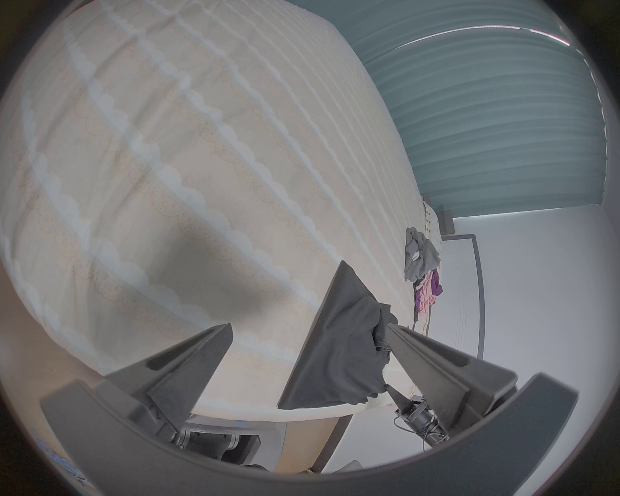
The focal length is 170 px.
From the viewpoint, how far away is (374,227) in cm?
37.6

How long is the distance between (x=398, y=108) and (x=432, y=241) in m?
1.086

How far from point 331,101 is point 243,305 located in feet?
1.374

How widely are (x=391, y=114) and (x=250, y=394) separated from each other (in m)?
1.717

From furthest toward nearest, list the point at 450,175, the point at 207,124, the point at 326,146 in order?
the point at 450,175
the point at 326,146
the point at 207,124

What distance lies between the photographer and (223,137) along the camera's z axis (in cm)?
13.7

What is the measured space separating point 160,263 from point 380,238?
422 mm

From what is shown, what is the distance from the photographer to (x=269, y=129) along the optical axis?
17.7cm

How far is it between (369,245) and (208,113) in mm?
348

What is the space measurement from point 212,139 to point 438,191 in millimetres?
1966

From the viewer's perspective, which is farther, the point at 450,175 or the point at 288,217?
the point at 450,175

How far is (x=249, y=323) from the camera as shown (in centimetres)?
15.1

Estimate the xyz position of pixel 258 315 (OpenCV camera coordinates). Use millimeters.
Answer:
(-51, 67, 158)

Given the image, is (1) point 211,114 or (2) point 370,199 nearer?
(1) point 211,114

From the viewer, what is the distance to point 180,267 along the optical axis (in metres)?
0.112

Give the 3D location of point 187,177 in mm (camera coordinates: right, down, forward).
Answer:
(-102, -60, 116)

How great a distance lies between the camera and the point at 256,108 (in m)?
0.163

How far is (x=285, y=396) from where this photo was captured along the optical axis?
0.165m

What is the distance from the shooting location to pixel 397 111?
40.05 inches

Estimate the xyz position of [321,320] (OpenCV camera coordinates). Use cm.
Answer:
(1.6, 9.7, 21.5)

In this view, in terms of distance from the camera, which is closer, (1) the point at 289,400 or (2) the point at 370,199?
(1) the point at 289,400

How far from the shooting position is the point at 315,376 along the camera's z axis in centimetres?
19.4

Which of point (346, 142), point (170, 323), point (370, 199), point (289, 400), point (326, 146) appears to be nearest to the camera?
point (170, 323)
